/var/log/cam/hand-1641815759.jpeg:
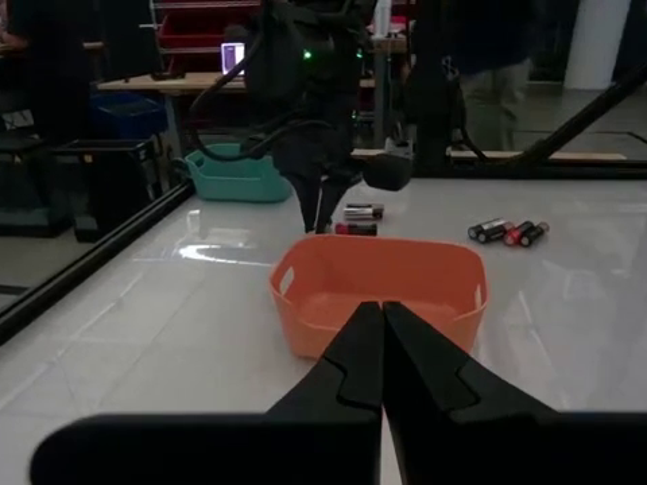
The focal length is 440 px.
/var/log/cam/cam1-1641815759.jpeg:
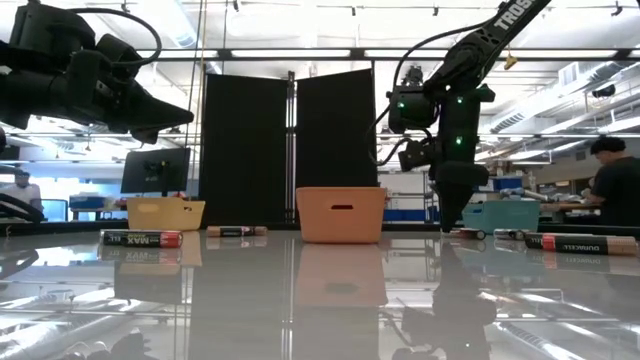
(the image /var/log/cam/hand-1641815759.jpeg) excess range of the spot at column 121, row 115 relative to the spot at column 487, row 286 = 110.6 inches.
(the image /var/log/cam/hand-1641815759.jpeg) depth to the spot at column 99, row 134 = 125.8 inches.
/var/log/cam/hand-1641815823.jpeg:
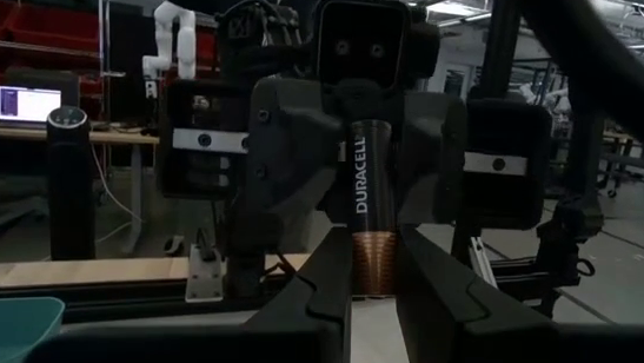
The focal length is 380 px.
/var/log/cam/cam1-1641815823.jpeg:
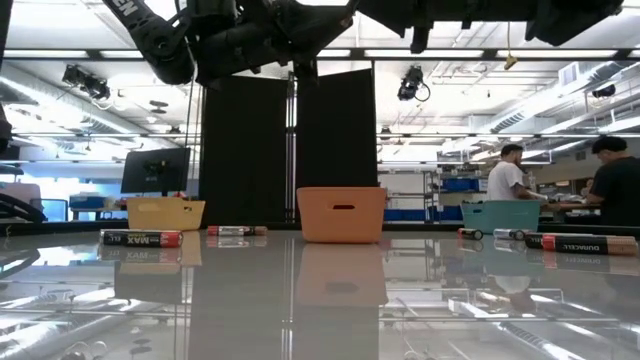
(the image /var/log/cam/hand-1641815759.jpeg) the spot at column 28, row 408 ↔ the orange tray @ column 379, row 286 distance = 10.5 inches.
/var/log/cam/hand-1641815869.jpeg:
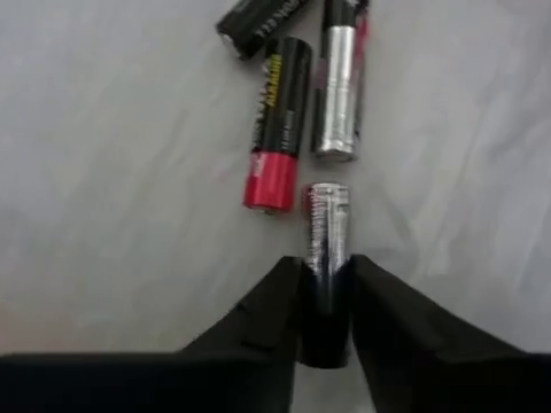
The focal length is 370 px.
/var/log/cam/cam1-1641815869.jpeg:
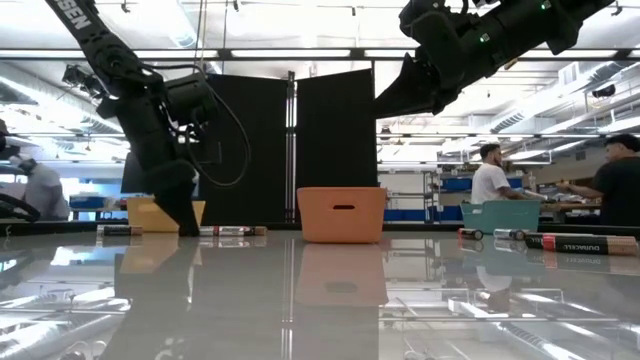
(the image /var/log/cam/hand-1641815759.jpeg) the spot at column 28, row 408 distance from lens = 11.5 inches.
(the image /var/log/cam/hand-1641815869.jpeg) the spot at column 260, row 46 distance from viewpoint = 4.0 inches.
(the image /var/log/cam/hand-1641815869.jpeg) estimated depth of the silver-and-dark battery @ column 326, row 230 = 3.5 inches.
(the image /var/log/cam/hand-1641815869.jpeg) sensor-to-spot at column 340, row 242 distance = 3.5 inches.
